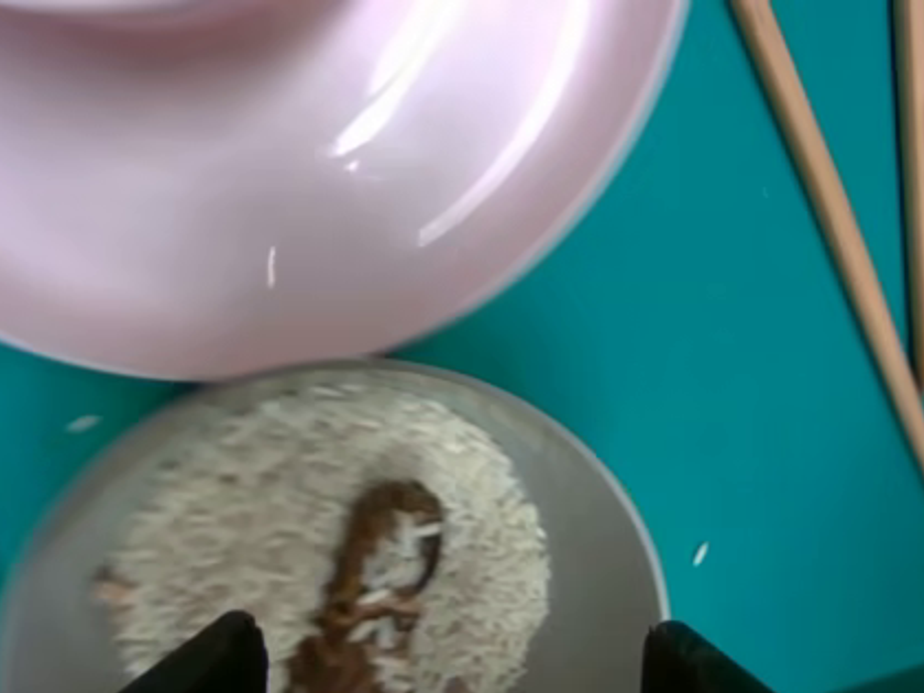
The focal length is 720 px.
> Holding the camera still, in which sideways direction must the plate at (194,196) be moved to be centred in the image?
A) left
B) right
B) right
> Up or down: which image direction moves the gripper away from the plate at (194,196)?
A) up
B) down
B) down
